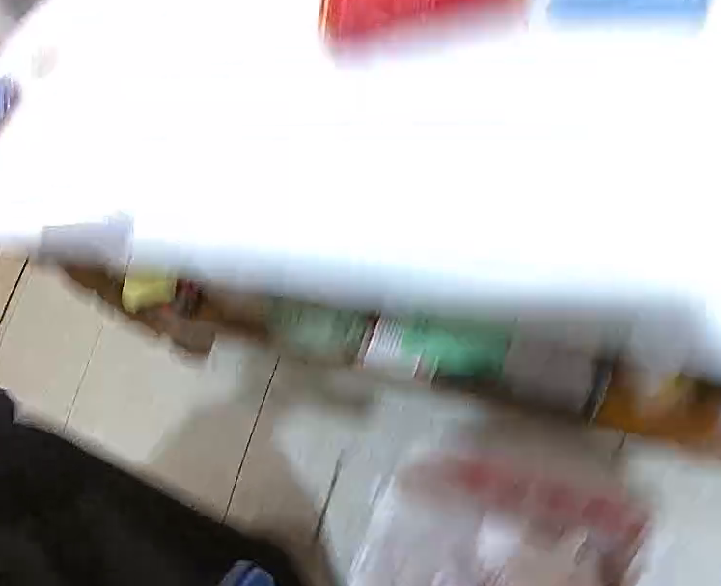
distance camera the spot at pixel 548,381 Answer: The photo places the spot at pixel 548,381 at a depth of 44.0 cm.
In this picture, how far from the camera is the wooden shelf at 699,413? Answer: Measured from the camera, the wooden shelf at 699,413 is 41.9 cm away.
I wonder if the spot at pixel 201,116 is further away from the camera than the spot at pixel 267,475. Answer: nope
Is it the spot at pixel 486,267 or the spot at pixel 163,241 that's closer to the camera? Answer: Between the spot at pixel 486,267 and the spot at pixel 163,241, the lens is nearest to the spot at pixel 486,267.
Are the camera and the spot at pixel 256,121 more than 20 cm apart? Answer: yep
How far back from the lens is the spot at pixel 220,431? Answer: The range from the camera to the spot at pixel 220,431 is 86.9 cm.
